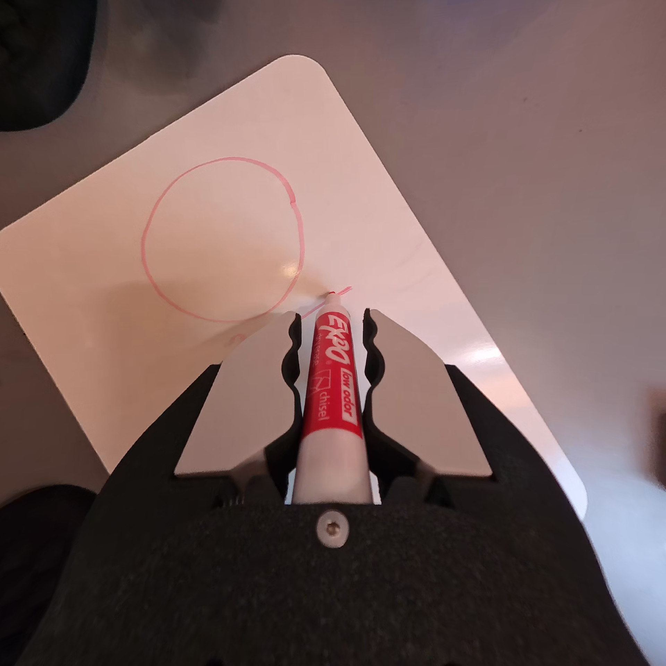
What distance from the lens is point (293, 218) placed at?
0.166 m

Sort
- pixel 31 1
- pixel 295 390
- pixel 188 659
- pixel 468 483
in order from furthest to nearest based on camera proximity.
pixel 31 1, pixel 295 390, pixel 468 483, pixel 188 659

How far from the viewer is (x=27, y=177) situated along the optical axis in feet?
0.552

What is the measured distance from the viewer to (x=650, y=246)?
6.44 inches

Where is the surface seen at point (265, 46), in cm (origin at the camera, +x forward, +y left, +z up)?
(16.9, 4.1, 17.3)

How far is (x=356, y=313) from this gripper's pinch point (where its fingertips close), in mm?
25

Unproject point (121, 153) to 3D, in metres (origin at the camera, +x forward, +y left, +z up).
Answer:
(0.168, 0.127, 0.108)

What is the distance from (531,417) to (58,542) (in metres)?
0.266

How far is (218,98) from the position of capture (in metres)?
0.167

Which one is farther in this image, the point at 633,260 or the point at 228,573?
the point at 633,260

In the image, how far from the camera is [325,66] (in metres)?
0.168

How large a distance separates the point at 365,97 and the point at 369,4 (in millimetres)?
57

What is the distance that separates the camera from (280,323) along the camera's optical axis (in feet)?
0.380

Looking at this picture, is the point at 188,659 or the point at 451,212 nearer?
the point at 188,659

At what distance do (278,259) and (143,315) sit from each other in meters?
0.087

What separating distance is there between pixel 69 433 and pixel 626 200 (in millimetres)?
356

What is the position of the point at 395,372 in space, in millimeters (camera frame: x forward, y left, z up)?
(90, -20, -13)

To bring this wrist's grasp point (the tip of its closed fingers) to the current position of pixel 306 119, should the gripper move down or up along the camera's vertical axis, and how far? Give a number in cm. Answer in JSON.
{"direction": "up", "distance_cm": 11.9}

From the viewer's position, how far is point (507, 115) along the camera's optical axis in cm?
16.6

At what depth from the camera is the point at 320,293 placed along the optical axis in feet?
0.541

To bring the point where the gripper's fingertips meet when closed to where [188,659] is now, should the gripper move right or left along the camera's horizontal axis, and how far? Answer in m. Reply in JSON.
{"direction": "left", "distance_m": 0.019}

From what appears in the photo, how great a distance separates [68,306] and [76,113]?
0.117 meters

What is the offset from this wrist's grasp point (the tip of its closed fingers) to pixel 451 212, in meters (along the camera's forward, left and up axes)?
(0.021, -0.070, 0.063)

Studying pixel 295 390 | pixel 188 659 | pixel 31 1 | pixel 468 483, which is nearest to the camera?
pixel 188 659

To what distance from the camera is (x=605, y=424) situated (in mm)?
162

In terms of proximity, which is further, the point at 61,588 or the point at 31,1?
the point at 31,1
